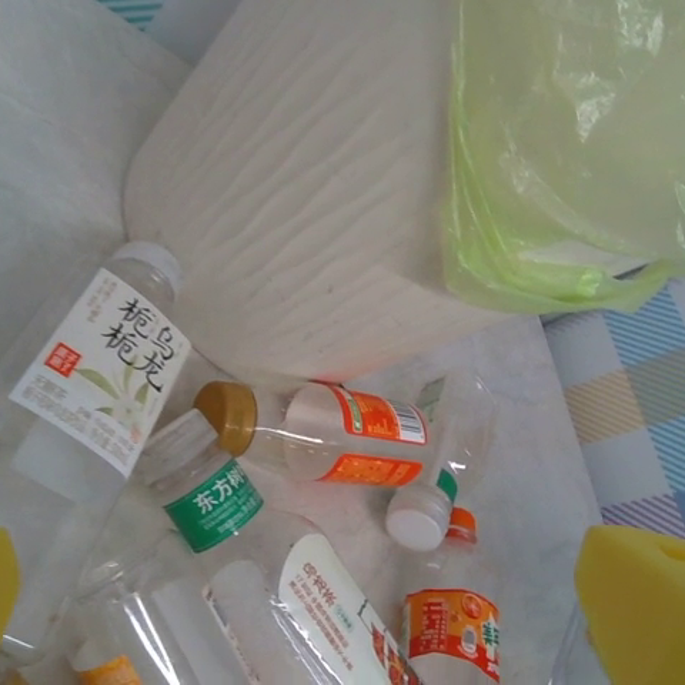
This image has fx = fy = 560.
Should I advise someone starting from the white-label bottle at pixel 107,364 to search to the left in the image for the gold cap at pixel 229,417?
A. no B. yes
A
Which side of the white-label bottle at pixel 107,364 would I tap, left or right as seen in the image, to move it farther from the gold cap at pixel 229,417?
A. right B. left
A
